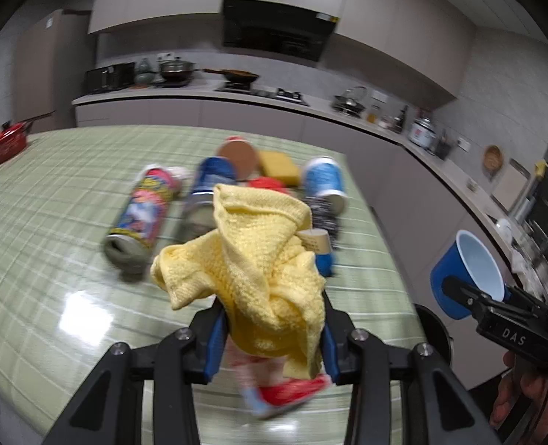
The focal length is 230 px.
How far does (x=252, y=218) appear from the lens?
0.093 m

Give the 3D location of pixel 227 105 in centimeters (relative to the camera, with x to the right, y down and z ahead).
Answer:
(-32.7, -84.9, 144.6)

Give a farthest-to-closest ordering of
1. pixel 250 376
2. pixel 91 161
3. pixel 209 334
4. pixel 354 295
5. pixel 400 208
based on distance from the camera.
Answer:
pixel 400 208 → pixel 91 161 → pixel 354 295 → pixel 250 376 → pixel 209 334

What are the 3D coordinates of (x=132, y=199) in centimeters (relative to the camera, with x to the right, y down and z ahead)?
(-14.5, -2.6, 19.8)

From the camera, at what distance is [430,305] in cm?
109.8

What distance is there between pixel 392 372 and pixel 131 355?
9.4 cm

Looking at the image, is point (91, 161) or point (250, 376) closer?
point (250, 376)

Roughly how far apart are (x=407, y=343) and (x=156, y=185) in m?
0.318

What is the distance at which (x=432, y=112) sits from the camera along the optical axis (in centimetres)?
167.3

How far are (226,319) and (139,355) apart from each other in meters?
0.042

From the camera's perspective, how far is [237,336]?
0.095 metres

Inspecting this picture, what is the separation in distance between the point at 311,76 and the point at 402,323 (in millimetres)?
2135

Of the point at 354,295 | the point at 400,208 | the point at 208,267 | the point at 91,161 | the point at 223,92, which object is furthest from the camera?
the point at 400,208

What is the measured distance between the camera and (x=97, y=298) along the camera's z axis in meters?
0.154

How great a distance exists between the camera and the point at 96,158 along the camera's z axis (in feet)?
1.134

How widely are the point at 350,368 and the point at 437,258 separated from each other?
4.828 feet

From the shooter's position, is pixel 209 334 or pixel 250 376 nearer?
pixel 209 334

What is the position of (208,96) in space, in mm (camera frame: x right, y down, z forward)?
(-469, -922, 1400)

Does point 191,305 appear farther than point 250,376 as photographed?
Yes

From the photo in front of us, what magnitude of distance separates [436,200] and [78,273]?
1645 millimetres

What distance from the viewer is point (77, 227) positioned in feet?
0.685

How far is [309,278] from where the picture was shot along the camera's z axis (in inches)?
3.32

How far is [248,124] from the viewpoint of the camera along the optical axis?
1548 mm
